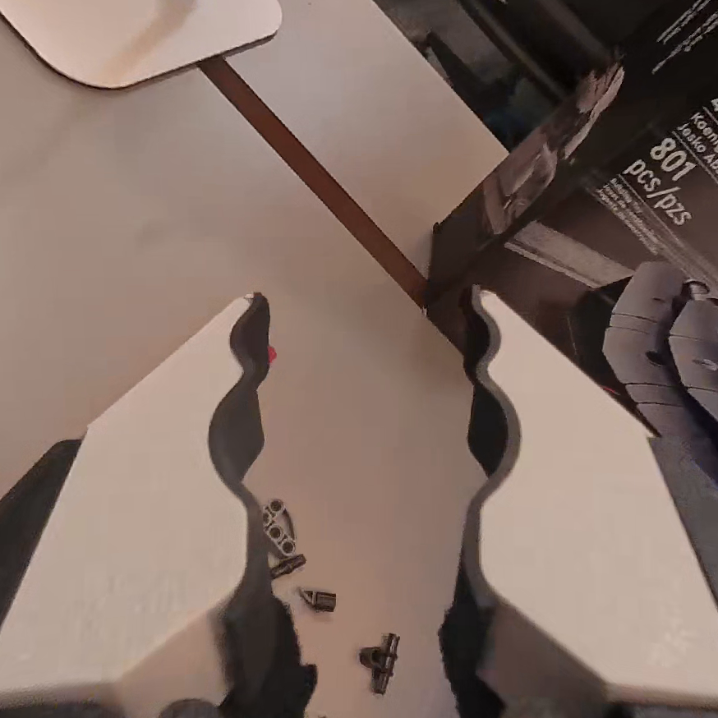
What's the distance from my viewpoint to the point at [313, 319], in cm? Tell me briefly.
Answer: Along the camera's viewing axis, the point at [313, 319] is 34.0 cm out.
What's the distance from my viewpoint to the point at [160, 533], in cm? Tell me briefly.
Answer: Along the camera's viewing axis, the point at [160, 533] is 7.8 cm out.
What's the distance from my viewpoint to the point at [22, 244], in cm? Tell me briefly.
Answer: Along the camera's viewing axis, the point at [22, 244] is 28.2 cm out.
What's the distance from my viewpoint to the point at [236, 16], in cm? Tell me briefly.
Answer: Along the camera's viewing axis, the point at [236, 16] is 40.0 cm out.
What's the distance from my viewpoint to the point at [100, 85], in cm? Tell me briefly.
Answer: Along the camera's viewing axis, the point at [100, 85] is 33.2 cm out.
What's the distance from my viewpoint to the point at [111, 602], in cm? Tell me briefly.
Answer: Along the camera's viewing axis, the point at [111, 602] is 7.0 cm out.
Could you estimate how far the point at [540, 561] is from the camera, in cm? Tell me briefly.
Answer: The point at [540, 561] is at a depth of 7.4 cm.
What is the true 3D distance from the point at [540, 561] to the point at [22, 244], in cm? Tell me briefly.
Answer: Measured point to point, the point at [540, 561] and the point at [22, 244] are 27.4 cm apart.
